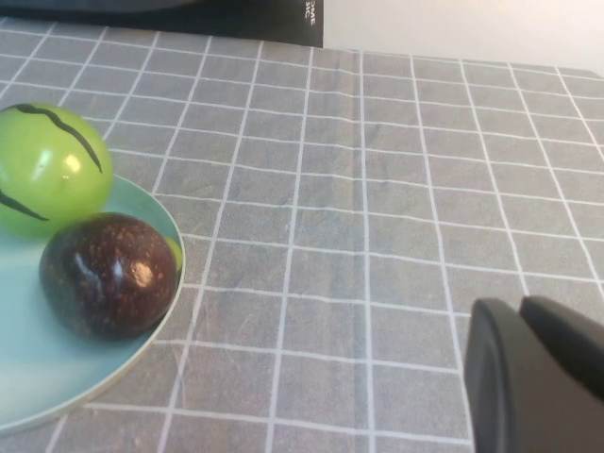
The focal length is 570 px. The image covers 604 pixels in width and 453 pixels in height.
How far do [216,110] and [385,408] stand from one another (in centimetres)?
33.1

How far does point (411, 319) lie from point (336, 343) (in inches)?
2.22

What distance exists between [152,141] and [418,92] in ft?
0.978

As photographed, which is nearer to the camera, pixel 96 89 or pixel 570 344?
pixel 570 344

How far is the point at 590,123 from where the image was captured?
2.006ft

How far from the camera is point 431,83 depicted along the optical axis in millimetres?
639

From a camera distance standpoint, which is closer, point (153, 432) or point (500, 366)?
point (500, 366)

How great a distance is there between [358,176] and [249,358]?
0.686 ft

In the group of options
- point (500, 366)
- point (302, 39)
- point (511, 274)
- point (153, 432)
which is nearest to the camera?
point (500, 366)

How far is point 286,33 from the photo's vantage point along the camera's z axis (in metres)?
0.662

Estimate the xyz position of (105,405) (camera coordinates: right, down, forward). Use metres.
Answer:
(-0.100, 0.091, 0.303)

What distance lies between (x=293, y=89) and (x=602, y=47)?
39.6 centimetres

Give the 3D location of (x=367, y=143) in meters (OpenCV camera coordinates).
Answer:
(0.068, -0.083, 0.527)

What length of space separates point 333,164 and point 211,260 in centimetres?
15.8

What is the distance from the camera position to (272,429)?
0.998 feet

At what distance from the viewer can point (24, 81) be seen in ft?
1.766

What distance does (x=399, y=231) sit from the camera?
17.20 inches

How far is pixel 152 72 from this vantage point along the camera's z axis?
1.906 feet

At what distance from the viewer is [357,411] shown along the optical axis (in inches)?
12.51

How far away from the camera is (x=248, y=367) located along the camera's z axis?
0.332 meters

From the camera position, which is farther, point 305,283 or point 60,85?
point 60,85

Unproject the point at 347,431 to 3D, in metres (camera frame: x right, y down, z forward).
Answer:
(0.029, 0.107, 0.308)

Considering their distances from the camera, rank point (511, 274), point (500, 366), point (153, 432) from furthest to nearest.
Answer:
point (511, 274) → point (153, 432) → point (500, 366)
